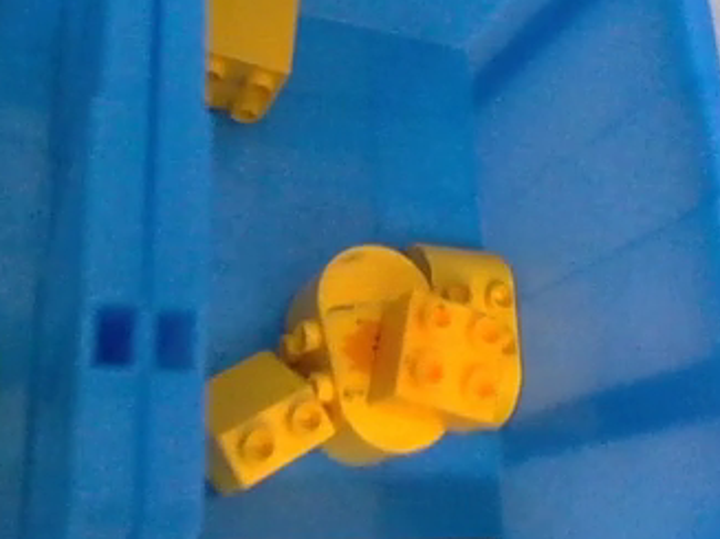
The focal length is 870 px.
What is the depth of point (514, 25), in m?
0.313
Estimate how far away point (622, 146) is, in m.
0.252
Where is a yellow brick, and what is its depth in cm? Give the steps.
Location: (448, 359)
Opposite edges: (431, 407), (467, 305)
Span in the image = sqrt((467 - 431)^2 + (407 - 305)^2) = 108 px
True span ≈ 3.2 cm
Depth = focal length * true span / span in the image = 870 * 3.2 / 108 = 25.8 cm
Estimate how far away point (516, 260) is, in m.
0.296
